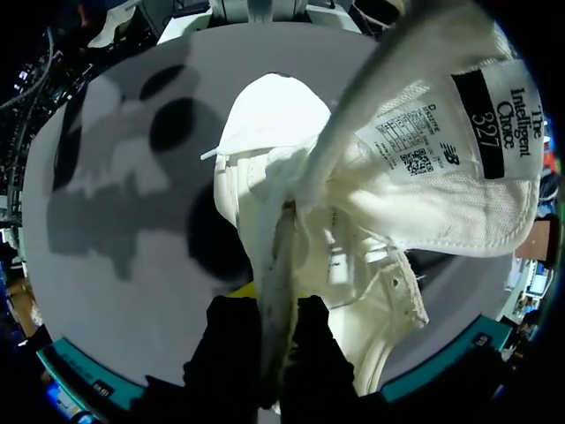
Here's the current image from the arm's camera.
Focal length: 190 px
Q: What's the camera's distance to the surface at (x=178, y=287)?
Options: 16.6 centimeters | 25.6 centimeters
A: 16.6 centimeters
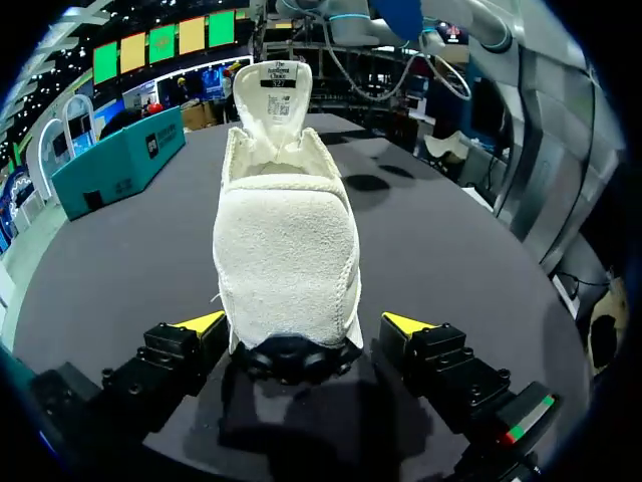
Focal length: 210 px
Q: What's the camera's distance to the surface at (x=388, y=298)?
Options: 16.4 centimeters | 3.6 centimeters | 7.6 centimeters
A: 16.4 centimeters
